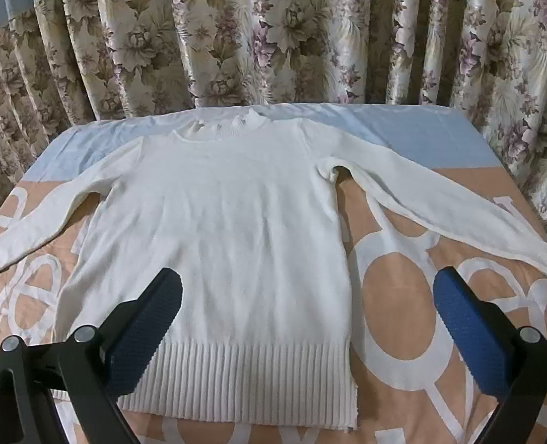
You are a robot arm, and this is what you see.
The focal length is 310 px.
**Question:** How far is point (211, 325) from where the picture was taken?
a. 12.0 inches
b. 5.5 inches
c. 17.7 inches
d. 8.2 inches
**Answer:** a

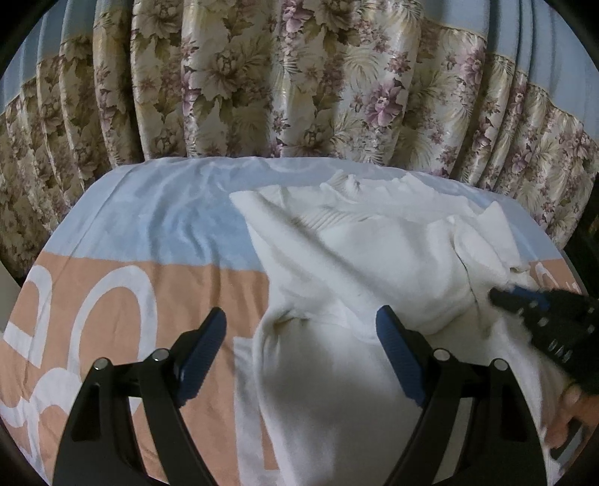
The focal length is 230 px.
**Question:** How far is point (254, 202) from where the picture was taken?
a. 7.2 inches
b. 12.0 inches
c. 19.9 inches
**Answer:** a

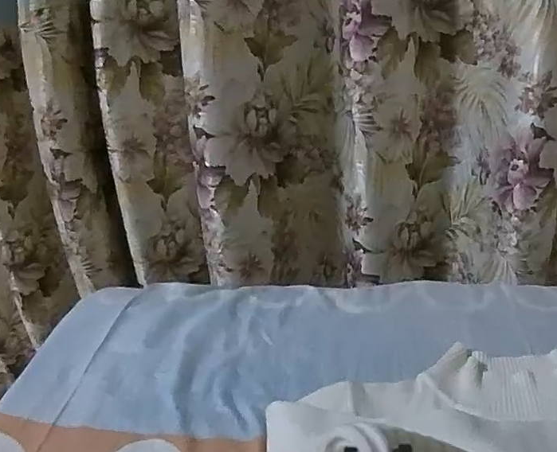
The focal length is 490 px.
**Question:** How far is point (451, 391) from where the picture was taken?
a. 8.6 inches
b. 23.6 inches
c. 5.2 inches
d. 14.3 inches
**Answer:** d

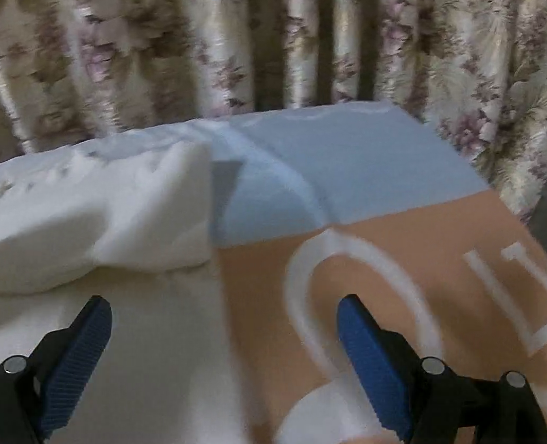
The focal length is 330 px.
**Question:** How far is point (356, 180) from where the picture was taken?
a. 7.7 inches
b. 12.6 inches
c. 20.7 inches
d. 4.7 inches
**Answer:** b

